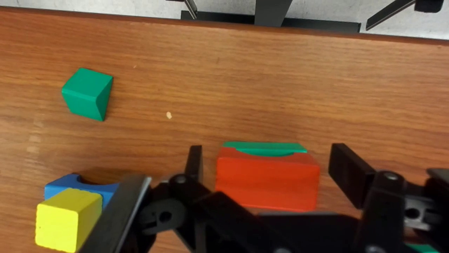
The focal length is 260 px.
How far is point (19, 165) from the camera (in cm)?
23.9
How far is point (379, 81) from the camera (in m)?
0.200
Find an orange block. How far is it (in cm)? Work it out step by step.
Pixel: (268, 181)
Edge pixels: (216, 175), (318, 183)
Size in pixels = √((318 - 216)² + (183 - 175)²) = 102 px
Physical size ≈ 6.3 cm
Distance from the camera = focal length · physical size / size in pixels = 260 · 6.3 / 102 = 16.1 cm
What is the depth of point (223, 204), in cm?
9.1
